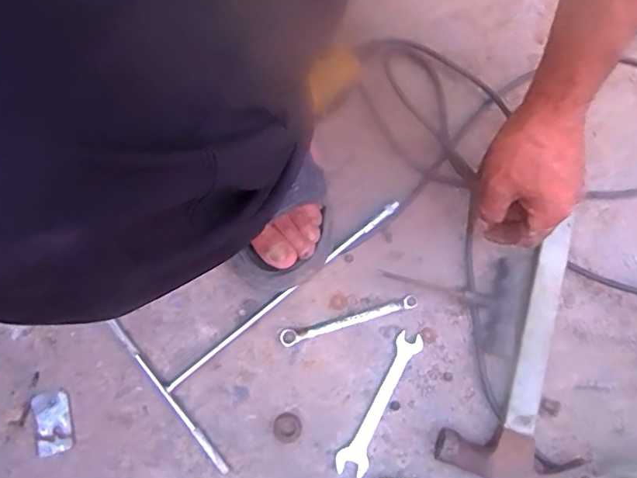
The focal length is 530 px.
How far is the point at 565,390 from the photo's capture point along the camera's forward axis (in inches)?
20.62

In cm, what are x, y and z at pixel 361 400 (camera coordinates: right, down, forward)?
(4.0, 15.2, 50.8)

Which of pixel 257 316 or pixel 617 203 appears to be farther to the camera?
pixel 617 203

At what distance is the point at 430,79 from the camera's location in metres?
0.60

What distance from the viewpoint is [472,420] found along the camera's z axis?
505 millimetres

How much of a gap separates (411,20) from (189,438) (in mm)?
508

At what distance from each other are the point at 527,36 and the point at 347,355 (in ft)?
1.42

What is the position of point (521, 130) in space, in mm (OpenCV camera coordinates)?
(158, -85, 423)

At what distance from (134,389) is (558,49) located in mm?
450

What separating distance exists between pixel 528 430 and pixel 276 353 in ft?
0.78

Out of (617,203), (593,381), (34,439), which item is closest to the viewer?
(34,439)

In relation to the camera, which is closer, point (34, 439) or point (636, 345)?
point (34, 439)

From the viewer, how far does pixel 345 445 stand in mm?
492

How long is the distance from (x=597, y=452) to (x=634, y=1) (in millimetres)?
385

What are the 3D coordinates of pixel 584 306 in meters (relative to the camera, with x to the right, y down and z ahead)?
(0.268, 0.068, 0.551)

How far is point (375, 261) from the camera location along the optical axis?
0.55 metres

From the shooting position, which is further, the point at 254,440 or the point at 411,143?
the point at 411,143

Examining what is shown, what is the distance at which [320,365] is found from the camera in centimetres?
51.4

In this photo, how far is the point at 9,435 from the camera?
0.47 meters

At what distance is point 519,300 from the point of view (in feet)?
1.71

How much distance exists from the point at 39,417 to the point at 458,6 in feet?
2.06

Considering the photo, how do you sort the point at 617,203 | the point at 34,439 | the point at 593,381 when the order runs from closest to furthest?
the point at 34,439 < the point at 593,381 < the point at 617,203

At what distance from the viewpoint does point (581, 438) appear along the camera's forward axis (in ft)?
1.67
